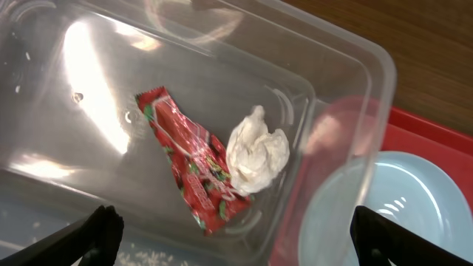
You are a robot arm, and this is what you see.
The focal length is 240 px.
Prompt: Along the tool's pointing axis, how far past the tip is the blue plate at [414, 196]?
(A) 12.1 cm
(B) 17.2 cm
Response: (A)

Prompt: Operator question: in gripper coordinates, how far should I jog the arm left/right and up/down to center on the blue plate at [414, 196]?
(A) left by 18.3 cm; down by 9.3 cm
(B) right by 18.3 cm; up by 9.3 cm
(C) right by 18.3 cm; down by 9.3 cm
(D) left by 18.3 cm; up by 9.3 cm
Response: (C)

